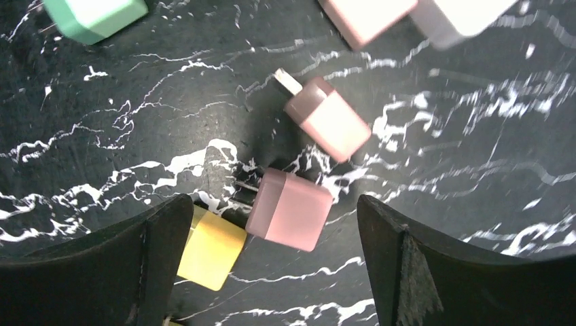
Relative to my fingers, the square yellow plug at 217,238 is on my left.
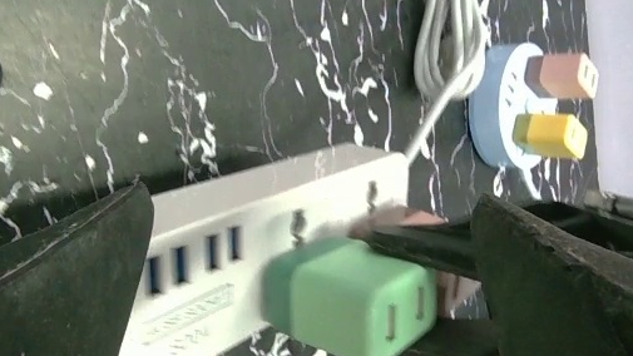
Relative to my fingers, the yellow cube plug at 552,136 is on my right.
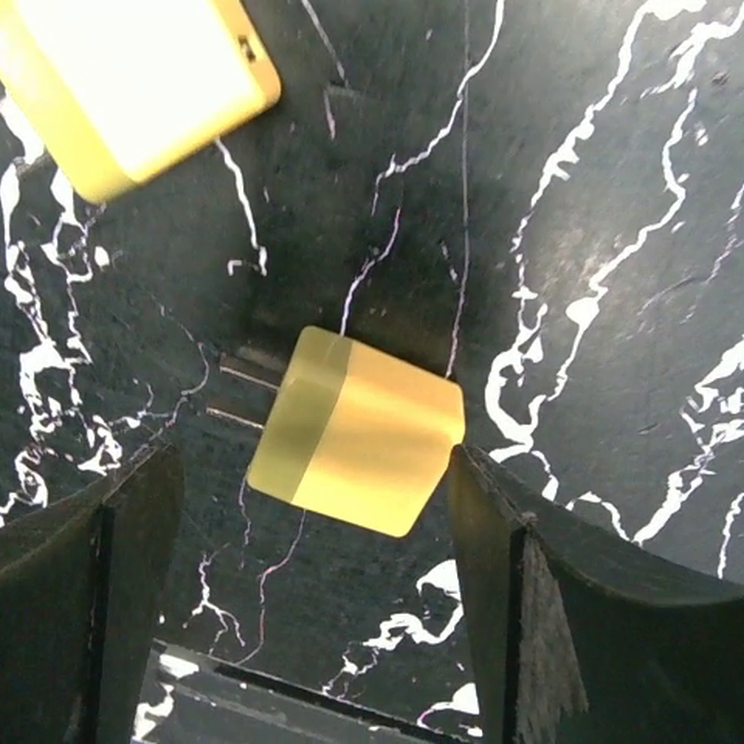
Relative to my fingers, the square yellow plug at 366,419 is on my right.
